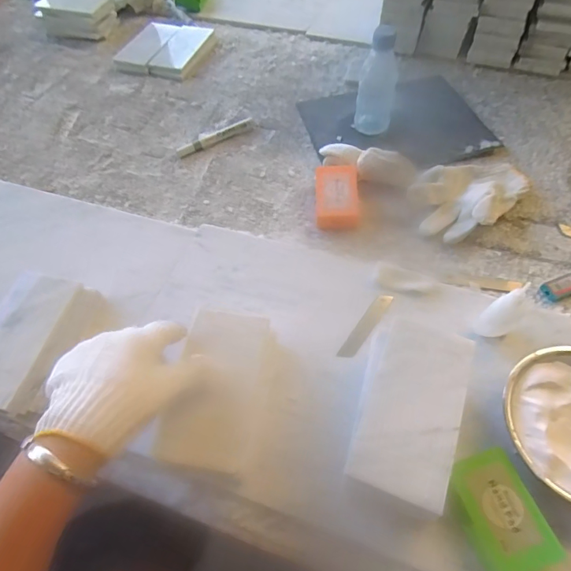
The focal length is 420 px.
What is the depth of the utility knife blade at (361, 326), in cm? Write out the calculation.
Endpoints: (387, 295), (343, 357)
True size: about 8.9 cm
Apparent size = sqrt((387 - 343)^2 + (357 - 295)^2) = 76 px
Depth = focal length * true size / apparent size = 420 * 8.9 / 76 = 49.2 cm
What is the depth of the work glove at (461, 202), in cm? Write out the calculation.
Endpoints: (408, 193), (529, 188)
True size: about 16.9 cm
Apparent size = sqrt((529 - 408)^2 + (193 - 188)^2) = 121 px
Depth = focal length * true size / apparent size = 420 * 16.9 / 121 = 58.7 cm
